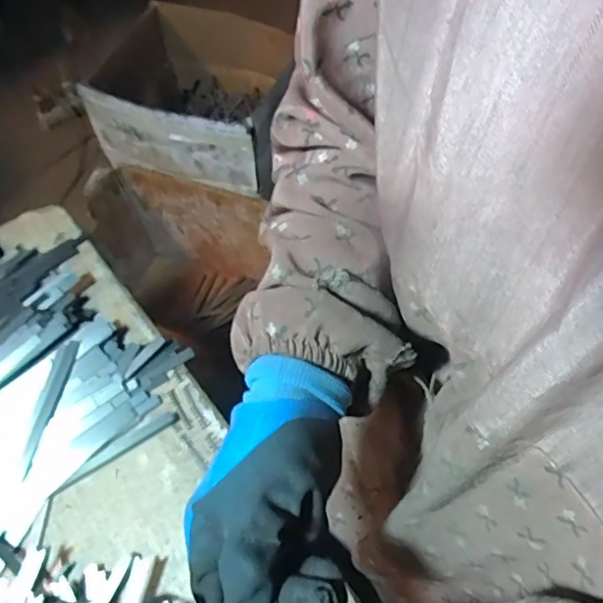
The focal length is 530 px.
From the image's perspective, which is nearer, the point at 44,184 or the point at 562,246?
the point at 562,246

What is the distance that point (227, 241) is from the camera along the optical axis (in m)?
1.160

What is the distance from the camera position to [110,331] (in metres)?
0.517

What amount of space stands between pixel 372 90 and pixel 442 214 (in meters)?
0.103

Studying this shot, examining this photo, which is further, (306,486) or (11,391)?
(11,391)

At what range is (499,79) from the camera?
20.7 centimetres

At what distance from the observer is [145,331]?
1.762 feet

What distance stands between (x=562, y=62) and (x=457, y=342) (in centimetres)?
13.9

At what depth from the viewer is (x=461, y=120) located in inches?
8.92

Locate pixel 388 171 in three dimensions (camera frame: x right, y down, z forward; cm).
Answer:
(4.7, -6.8, 28.5)

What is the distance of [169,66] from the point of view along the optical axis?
1.079 m

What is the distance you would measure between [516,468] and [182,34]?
103.6 centimetres

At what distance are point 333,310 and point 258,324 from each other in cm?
4.5

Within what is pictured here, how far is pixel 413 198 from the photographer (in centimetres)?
26.9

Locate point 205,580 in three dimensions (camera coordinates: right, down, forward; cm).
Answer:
(-4.8, 14.0, 26.1)

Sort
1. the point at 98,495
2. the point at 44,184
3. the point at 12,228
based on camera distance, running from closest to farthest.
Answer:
1. the point at 98,495
2. the point at 12,228
3. the point at 44,184

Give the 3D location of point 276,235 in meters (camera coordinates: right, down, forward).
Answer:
(-0.015, -0.039, 0.330)

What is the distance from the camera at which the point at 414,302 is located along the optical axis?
1.020ft

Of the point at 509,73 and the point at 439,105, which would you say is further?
the point at 439,105

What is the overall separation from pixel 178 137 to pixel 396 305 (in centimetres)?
75.2

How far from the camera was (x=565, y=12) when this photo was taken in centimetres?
17.9

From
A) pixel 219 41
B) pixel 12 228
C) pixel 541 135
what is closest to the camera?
pixel 541 135

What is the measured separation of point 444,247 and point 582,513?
0.140 m
